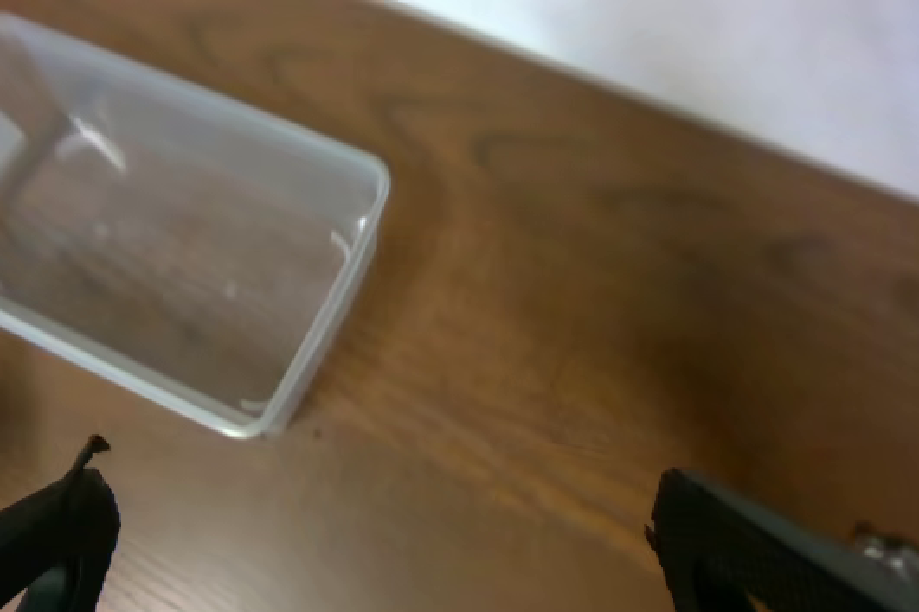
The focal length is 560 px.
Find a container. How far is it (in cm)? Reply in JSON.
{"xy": [132, 216], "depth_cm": 44.9}
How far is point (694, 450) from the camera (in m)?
0.38
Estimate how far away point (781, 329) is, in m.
0.41
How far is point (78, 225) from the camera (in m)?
0.45
